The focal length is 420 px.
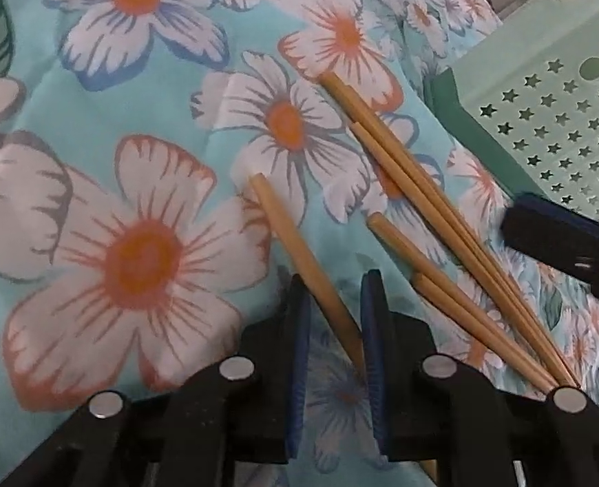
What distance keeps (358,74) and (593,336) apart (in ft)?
0.967

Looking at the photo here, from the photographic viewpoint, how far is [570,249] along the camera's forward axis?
0.149 metres

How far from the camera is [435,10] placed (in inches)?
12.17

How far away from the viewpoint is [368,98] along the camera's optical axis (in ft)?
0.577

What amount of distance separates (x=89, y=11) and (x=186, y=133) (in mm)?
48

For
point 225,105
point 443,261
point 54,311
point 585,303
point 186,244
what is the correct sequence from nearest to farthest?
1. point 54,311
2. point 186,244
3. point 225,105
4. point 443,261
5. point 585,303

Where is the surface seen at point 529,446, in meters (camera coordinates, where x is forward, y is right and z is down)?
(0.064, 0.042, 0.040)

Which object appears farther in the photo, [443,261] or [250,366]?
[443,261]

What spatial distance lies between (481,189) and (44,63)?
20.0 cm

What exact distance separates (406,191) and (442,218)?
0.069 ft

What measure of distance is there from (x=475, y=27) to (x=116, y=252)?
40.4 centimetres

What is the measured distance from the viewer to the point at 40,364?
0.229 feet

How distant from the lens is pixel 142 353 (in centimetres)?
8.5

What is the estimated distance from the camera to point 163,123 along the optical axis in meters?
0.106

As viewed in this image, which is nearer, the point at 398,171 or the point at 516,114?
the point at 398,171

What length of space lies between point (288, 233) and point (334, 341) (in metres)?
0.034

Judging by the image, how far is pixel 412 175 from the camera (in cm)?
17.1

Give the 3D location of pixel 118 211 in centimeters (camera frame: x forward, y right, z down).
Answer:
(9.1, -4.2, -0.6)

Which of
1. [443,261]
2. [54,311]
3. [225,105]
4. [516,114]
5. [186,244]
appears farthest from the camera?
[516,114]

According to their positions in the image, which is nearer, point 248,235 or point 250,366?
point 250,366

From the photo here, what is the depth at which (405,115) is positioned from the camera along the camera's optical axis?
18.1 centimetres

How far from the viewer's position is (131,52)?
0.341 feet

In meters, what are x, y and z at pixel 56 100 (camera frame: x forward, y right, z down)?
(0.087, -0.061, -0.033)
